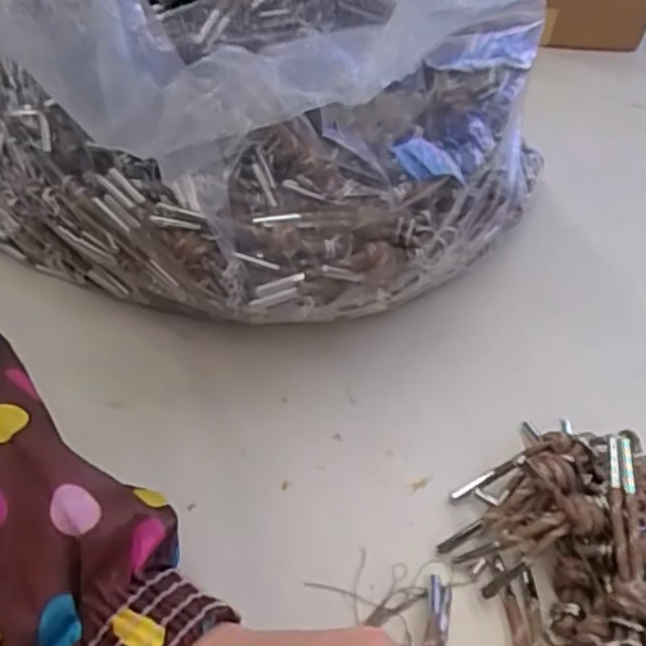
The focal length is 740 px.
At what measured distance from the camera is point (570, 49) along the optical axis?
2.703ft

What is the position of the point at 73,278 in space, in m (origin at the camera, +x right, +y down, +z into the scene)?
(-0.142, -0.026, 0.426)

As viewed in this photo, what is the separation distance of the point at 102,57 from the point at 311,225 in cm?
14.3

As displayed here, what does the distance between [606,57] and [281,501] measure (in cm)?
70.2

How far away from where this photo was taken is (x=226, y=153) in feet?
1.161

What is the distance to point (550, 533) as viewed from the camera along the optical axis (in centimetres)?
32.0

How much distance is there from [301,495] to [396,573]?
5.7 centimetres

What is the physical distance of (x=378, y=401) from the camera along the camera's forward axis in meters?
0.399

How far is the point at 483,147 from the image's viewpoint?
15.59 inches

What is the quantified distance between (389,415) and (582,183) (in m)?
0.283

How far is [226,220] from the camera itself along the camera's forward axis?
0.358 meters

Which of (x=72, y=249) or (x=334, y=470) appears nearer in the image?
(x=334, y=470)

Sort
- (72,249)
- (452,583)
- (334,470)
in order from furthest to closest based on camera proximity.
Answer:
(72,249)
(334,470)
(452,583)

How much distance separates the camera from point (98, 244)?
1.273ft

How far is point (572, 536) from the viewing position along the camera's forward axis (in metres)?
0.324

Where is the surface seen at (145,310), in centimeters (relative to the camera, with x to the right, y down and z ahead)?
(-10.1, -0.8, 42.5)

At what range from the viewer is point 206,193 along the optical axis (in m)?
0.343

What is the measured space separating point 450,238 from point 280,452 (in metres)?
0.142

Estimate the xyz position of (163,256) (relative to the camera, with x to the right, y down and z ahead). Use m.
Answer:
(-0.078, -0.033, 0.364)

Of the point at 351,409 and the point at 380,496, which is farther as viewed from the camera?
the point at 351,409

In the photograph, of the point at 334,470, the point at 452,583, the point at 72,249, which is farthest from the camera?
the point at 72,249

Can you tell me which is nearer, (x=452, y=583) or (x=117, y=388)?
(x=452, y=583)

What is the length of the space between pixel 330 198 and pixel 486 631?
0.682 ft
